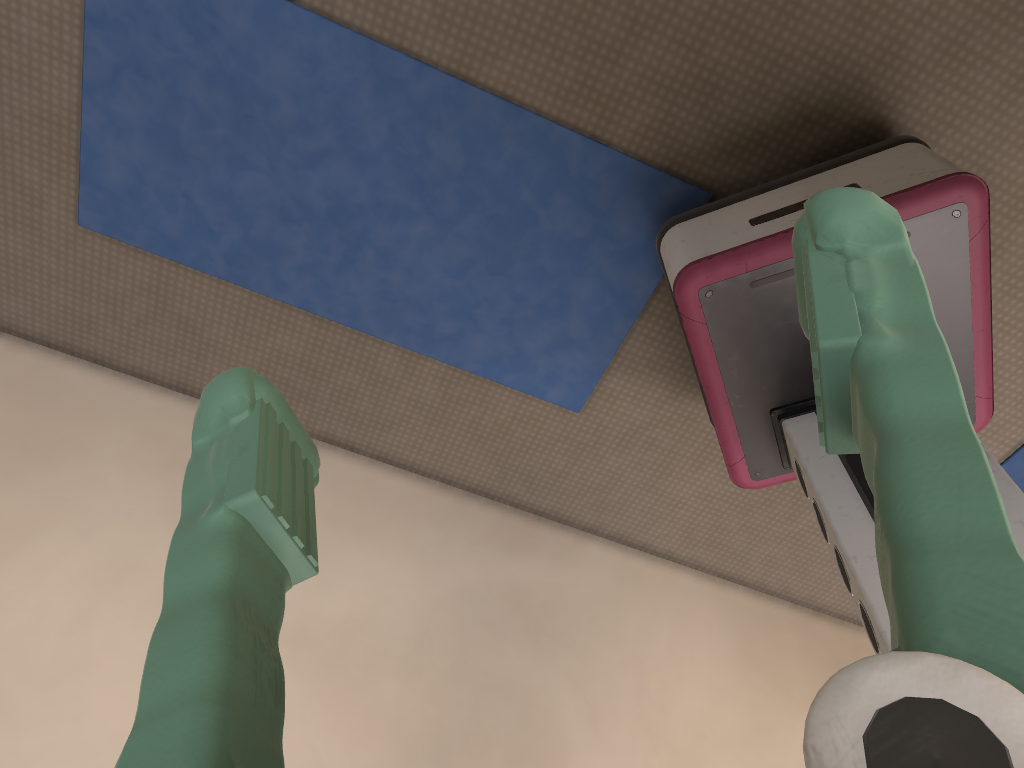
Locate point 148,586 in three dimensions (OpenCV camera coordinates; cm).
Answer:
(-56.2, 31.3, 104.9)

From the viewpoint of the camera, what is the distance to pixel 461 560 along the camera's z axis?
1326mm

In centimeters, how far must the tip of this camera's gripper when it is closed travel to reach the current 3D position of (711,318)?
82.4

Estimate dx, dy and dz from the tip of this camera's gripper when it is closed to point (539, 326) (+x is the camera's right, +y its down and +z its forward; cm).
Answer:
(4.6, -9.5, 108.0)

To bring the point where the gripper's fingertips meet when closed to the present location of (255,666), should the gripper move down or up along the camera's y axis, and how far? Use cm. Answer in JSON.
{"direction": "down", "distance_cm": 4.6}

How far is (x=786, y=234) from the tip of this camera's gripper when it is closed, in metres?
0.816

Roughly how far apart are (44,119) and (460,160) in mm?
659

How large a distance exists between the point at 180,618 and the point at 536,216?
1.054 metres

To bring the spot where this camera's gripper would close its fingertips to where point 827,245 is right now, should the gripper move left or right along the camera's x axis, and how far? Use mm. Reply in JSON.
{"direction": "right", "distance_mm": 46}

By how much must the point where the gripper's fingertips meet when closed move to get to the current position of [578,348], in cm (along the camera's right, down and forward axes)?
(11.8, -5.7, 110.1)

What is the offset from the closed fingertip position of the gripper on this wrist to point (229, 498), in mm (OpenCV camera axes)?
(-48, 26, -29)

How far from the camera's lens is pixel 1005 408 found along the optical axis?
4.136 feet

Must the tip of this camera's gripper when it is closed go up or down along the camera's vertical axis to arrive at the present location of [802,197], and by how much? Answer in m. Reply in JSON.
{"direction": "up", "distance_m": 0.243}

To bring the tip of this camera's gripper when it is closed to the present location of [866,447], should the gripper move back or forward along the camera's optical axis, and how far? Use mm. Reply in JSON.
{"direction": "back", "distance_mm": 48}

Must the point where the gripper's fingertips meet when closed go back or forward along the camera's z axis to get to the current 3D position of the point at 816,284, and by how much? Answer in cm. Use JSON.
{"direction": "back", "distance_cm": 3.4}

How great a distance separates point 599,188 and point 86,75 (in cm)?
79.1

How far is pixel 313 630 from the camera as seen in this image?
1.100 metres

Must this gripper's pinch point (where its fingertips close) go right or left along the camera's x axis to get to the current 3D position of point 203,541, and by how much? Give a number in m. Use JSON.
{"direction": "left", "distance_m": 0.050}

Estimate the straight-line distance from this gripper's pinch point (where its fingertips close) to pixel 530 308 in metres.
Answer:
1.067

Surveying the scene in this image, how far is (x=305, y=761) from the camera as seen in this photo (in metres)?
0.950
